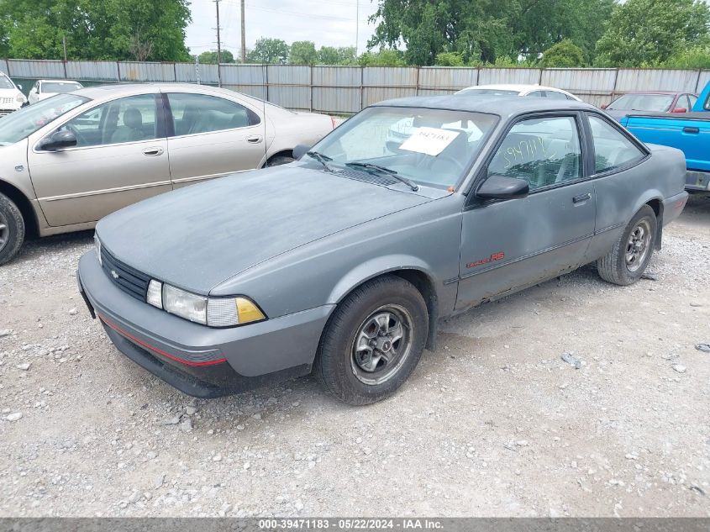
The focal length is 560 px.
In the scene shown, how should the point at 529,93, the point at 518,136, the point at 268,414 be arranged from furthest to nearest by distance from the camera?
the point at 529,93 > the point at 518,136 > the point at 268,414

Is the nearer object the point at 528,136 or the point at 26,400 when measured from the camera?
the point at 26,400

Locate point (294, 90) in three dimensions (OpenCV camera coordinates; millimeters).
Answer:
(-2532, -7351, 23609)

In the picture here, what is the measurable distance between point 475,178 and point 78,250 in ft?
13.4

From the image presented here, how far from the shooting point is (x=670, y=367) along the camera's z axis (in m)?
3.55

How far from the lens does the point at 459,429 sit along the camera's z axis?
290cm

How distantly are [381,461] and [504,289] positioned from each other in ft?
4.88

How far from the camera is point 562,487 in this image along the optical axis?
2512mm

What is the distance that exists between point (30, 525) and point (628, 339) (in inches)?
143

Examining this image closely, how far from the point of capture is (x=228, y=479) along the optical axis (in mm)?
2531

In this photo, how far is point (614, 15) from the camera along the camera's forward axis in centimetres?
3959

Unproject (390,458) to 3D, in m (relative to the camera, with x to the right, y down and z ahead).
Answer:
(0.17, 0.91, 2.68)

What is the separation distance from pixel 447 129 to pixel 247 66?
2299cm

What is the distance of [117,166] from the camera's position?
5406 mm

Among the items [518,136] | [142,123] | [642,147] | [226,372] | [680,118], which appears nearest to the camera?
[226,372]

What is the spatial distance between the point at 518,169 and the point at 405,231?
1.07 m

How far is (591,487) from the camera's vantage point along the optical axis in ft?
8.26

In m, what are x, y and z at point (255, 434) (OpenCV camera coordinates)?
(-0.51, 0.85, 2.85)

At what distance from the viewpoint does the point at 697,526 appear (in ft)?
7.56

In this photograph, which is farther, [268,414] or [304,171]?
[304,171]

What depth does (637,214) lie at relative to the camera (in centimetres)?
460

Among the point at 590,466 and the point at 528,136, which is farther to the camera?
the point at 528,136

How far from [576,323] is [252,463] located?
8.70 ft
